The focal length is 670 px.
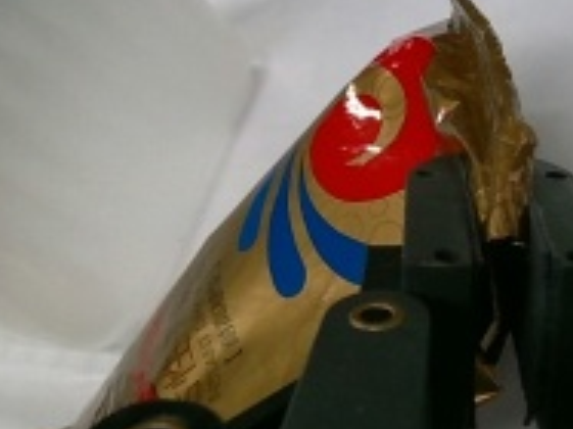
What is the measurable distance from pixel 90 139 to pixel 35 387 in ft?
0.369

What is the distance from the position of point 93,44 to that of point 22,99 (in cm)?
2.9

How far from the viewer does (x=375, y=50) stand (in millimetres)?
224

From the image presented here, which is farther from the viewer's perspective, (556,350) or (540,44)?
(540,44)

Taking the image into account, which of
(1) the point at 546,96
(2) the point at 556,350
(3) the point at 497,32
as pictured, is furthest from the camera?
(3) the point at 497,32

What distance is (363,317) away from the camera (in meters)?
0.073

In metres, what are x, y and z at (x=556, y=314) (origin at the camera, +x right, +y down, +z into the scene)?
(0.031, 0.012, 0.073)

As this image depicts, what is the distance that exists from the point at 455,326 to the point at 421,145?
0.140 feet

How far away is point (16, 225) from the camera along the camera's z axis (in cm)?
20.1

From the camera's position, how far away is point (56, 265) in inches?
8.24

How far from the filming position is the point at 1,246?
0.198 meters

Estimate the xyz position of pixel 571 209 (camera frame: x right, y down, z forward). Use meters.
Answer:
(0.038, 0.000, 0.084)

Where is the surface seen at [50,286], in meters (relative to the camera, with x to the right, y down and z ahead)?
(-0.065, 0.020, 0.209)

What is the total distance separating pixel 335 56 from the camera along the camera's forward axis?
240mm

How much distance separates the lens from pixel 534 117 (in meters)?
0.158

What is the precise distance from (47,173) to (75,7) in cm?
5.1

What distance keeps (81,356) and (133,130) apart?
90 millimetres

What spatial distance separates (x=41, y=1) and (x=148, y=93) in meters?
0.041

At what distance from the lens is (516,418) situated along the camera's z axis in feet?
0.411

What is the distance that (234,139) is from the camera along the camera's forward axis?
25.9 cm

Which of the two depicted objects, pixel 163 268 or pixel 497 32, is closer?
pixel 497 32

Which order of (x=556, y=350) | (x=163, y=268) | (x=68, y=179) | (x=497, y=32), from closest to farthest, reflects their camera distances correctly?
1. (x=556, y=350)
2. (x=497, y=32)
3. (x=68, y=179)
4. (x=163, y=268)

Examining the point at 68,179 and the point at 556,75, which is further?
the point at 68,179
